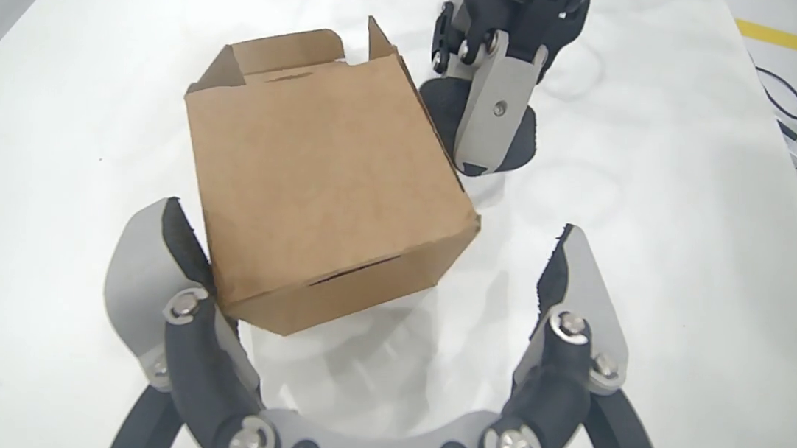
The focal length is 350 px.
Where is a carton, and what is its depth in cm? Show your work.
Location: (316, 184)
Edges: (202, 209), (435, 131)
Size in pixels = √((435 − 202)² + (209 − 131)²) = 246 px
True size ≈ 7.6 cm
Distance from the camera = focal length × true size / size in pixels = 350 × 7.6 / 246 = 10.8 cm
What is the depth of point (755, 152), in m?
0.243
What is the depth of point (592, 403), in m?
0.078
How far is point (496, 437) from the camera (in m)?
0.057
